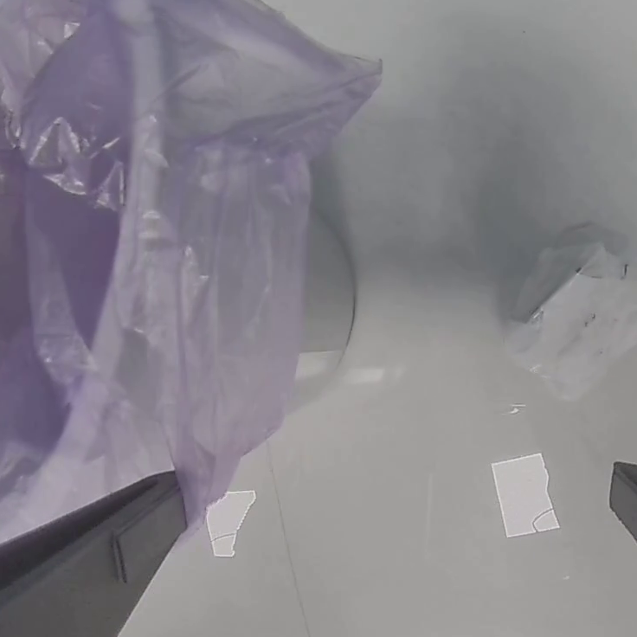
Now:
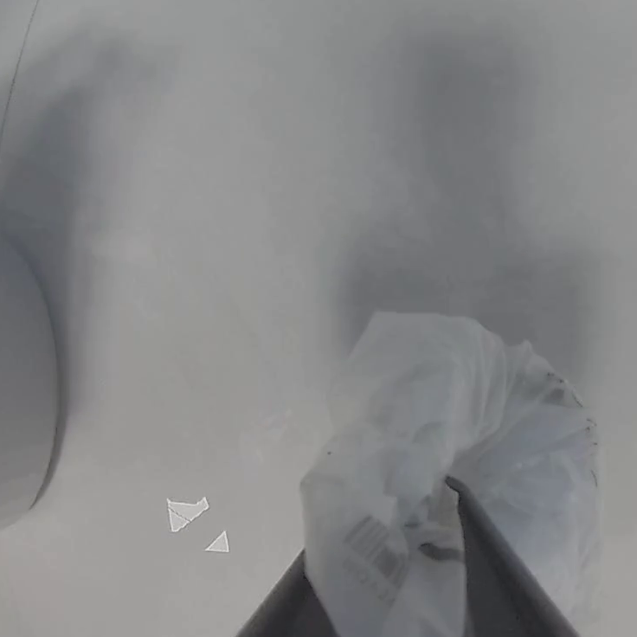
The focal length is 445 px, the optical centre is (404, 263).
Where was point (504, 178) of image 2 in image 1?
[629, 144]
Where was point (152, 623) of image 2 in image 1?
[433, 447]
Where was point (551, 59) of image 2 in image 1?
out of view
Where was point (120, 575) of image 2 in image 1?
[406, 416]
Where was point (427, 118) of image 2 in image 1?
[584, 113]
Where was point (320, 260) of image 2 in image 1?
[539, 189]
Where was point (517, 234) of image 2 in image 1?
out of view
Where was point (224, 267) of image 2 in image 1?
[478, 197]
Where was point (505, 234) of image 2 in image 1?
[634, 171]
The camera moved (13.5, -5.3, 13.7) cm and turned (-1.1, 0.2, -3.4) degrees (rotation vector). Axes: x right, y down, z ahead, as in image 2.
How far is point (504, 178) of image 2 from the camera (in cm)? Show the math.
In image 1: (629, 144)
Lens distortion: too large to triangulate
Depth by eye ≈ 17.1 cm
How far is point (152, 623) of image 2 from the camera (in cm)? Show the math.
In image 1: (433, 447)
Lens distortion: too large to triangulate
Depth by eye ≈ 16.2 cm
